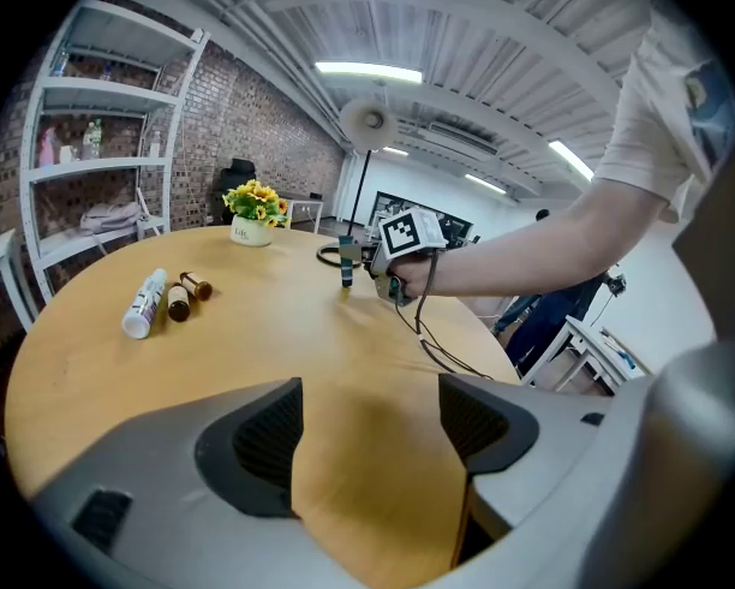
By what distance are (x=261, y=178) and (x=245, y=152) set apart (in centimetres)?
54.6

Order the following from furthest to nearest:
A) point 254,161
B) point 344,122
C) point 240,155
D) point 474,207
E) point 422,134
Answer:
point 474,207
point 422,134
point 254,161
point 240,155
point 344,122

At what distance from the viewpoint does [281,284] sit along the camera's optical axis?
35.3 centimetres

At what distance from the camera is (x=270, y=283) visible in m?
0.346

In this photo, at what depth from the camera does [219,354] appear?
0.183m

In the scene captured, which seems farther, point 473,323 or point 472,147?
point 472,147

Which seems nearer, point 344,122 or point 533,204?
point 344,122

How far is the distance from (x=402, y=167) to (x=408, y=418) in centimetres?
617.1

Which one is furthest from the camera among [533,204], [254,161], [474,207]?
[474,207]

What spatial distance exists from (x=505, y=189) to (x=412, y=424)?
682.9cm

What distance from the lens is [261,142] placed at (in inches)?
76.94

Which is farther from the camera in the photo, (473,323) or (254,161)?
(254,161)

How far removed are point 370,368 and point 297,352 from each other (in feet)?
0.326

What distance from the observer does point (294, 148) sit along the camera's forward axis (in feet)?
8.999

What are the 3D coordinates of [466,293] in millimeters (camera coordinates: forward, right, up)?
(265, 156, 0)

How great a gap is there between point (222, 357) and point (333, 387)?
138 mm

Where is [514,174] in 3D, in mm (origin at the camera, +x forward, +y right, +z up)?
(3149, 3613, 2902)

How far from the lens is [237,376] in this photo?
17.0cm

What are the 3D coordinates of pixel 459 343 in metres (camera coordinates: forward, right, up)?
(0.337, 0.184, -0.100)

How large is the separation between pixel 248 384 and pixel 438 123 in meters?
4.231

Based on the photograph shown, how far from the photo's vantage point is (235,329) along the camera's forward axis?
22.2cm

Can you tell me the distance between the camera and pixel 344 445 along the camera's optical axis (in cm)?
14.6

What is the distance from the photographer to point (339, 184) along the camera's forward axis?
210.57 inches
